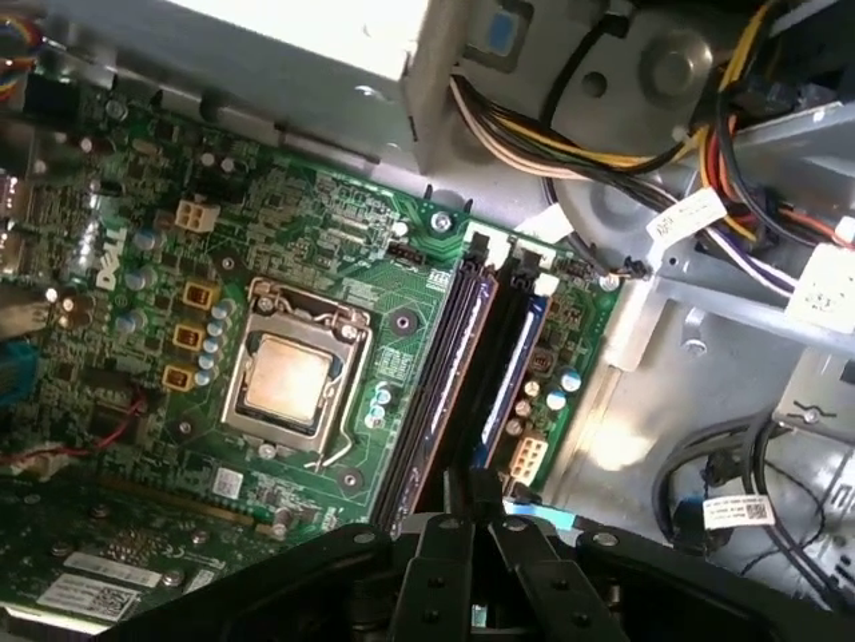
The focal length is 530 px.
Prompt: Before I do anything, I need to know how wide the processor socket at [291, 381] is. Report lengths in m.
Response: 0.051 m

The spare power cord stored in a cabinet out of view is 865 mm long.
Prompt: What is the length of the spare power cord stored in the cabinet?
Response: The spare power cord is 865 mm long.

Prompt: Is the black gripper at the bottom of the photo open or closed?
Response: The gripper appears to be closed.

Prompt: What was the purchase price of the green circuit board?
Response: Cannot be determined from the photo

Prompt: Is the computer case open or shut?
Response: Open

